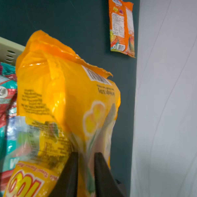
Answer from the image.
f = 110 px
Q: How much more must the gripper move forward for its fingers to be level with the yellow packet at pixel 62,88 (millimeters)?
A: 9 millimeters
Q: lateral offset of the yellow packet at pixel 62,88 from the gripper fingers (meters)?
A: Left 0.016 meters
